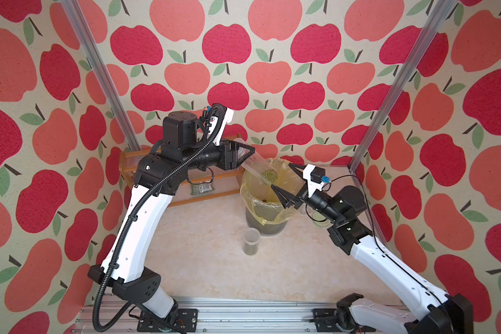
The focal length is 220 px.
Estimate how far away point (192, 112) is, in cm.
102.1
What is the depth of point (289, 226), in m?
0.991
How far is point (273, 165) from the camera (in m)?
0.888
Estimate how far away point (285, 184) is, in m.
0.854
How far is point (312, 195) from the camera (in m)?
0.601
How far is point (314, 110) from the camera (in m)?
1.016
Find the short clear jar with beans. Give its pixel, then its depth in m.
(251, 241), 0.822 m
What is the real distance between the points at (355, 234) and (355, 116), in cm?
71.7
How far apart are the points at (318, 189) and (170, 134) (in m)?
0.399
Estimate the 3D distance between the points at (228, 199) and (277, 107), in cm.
49.4
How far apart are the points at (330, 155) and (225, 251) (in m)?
0.792
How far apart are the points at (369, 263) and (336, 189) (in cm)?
67.7
